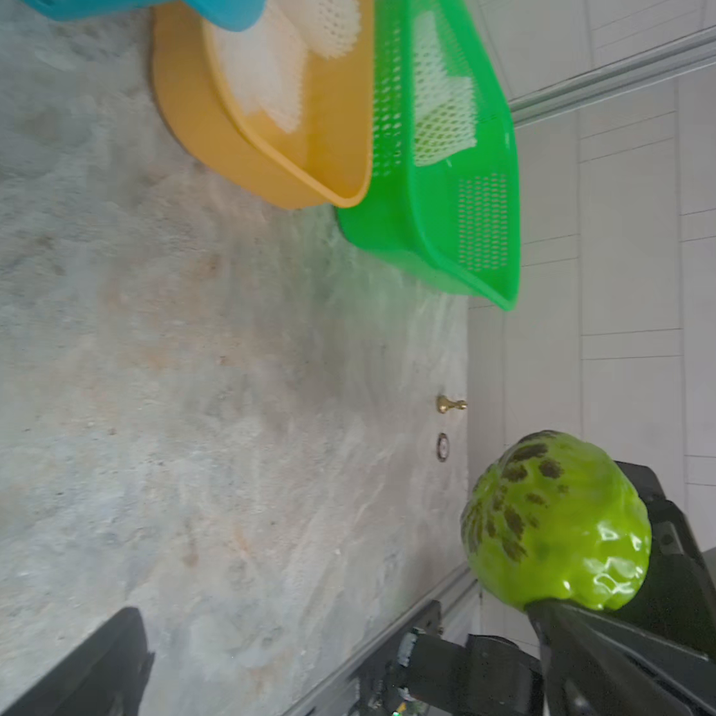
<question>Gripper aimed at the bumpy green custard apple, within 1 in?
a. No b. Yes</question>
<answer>a</answer>
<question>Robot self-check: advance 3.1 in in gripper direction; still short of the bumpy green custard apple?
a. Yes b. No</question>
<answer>b</answer>
